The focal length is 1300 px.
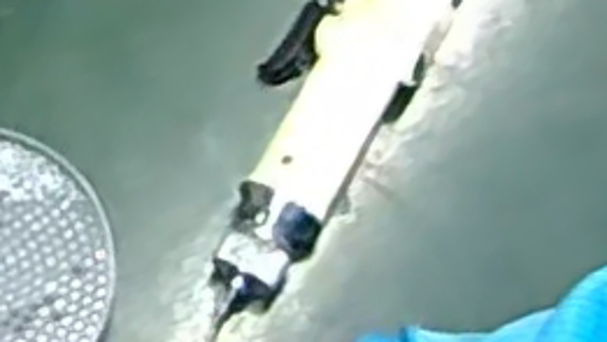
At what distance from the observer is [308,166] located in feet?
1.62

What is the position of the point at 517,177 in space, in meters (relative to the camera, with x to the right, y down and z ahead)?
(0.085, 0.003, 0.527)

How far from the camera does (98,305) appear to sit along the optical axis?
48.8cm

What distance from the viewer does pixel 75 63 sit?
52.5cm

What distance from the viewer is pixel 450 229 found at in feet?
1.71

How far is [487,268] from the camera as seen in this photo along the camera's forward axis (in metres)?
0.52

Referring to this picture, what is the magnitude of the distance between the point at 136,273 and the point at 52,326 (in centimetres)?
3.8

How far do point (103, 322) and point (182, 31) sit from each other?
0.419 ft

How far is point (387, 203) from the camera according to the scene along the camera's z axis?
52.2 centimetres

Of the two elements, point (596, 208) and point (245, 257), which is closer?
point (245, 257)

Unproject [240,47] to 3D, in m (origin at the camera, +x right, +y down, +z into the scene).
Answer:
(-0.026, -0.051, 0.534)

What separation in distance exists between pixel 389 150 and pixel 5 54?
0.527ft

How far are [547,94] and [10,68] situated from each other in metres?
0.22

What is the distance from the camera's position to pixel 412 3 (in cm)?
51.8

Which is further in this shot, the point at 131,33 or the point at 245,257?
the point at 131,33

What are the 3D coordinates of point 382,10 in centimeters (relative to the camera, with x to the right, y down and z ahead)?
(3.1, -6.3, 51.7)

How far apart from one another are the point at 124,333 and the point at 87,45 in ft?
0.40

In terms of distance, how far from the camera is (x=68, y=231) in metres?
0.50

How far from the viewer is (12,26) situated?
0.53 m

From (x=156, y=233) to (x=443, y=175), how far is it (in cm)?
11.7
